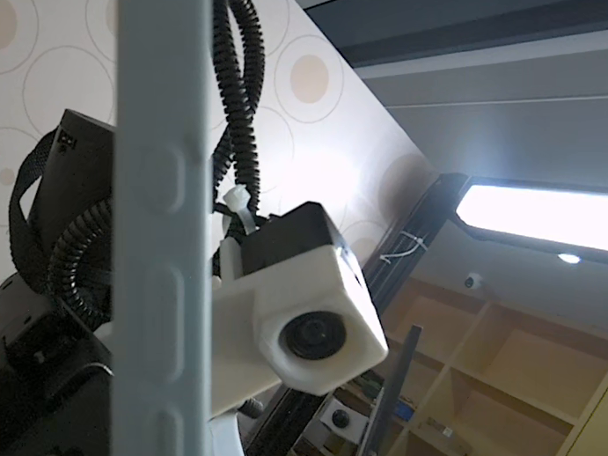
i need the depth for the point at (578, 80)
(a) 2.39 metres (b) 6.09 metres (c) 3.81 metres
a
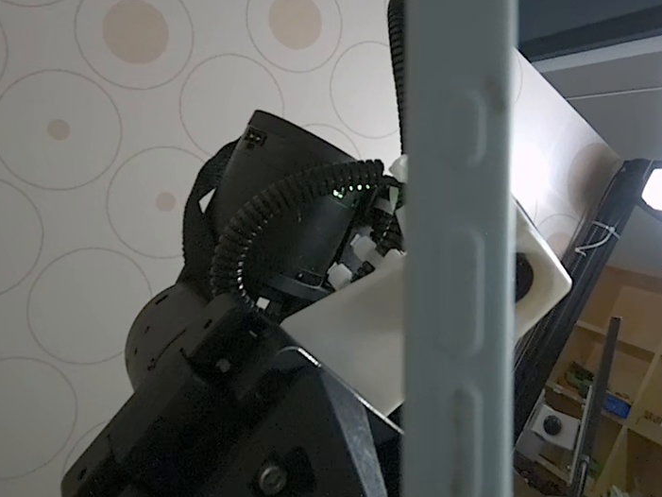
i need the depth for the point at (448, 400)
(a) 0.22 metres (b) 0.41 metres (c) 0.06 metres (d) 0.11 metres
c
